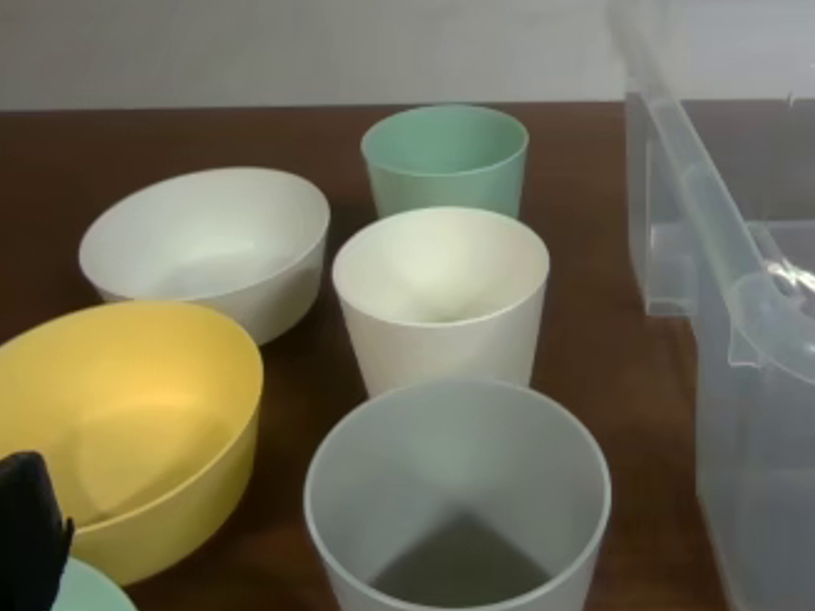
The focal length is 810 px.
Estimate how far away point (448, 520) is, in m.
0.26
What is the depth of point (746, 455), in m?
0.23
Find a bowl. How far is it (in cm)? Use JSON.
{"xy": [122, 388], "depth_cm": 34.3}
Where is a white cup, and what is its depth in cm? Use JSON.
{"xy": [438, 271], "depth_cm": 33.1}
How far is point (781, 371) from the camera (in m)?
0.20
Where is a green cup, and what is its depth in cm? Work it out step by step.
Location: (443, 152)
Edge pixels: (366, 161), (523, 161)
Size in pixels = 523 - 366 = 157 px
Real size ~ 7.6 cm
Distance = focal length * real size / size in pixels = 810 * 7.6 / 157 = 39.2 cm
